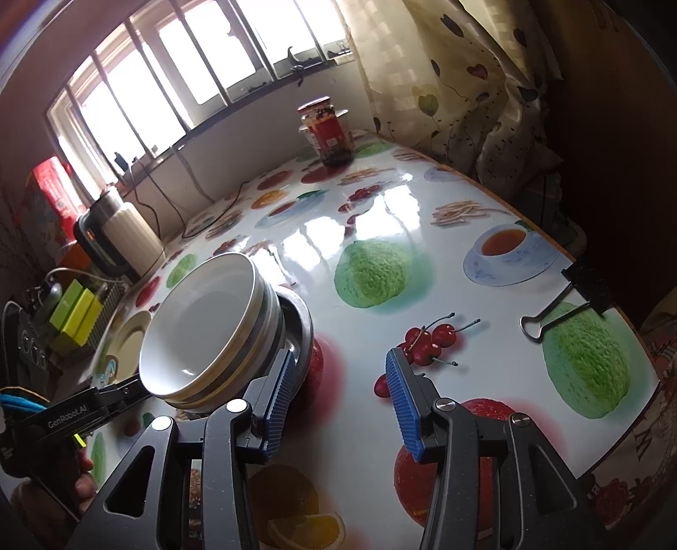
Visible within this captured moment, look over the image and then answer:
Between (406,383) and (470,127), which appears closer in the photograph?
(406,383)

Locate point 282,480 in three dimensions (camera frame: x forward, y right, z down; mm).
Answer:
(138, -38, 131)

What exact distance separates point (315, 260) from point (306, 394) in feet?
0.49

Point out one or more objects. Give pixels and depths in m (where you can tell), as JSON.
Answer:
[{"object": "black binder clip", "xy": [567, 296]}, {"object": "red-labelled jar", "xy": [330, 131], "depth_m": 0.411}]

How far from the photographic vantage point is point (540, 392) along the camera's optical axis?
11.3 centimetres

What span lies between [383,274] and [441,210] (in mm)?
103

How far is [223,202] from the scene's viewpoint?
617mm

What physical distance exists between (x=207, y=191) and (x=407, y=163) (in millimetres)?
578

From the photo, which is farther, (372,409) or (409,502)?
(372,409)

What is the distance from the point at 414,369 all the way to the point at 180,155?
0.77m

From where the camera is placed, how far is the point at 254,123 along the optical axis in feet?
1.87

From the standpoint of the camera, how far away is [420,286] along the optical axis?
0.675 feet

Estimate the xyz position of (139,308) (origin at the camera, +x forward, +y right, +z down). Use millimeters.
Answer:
(414, -403, 43)

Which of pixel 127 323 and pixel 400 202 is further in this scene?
pixel 127 323

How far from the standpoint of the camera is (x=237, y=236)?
1.370 ft

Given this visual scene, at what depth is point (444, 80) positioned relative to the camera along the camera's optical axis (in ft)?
1.32

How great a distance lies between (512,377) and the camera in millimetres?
128

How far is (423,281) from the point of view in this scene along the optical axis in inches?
8.17
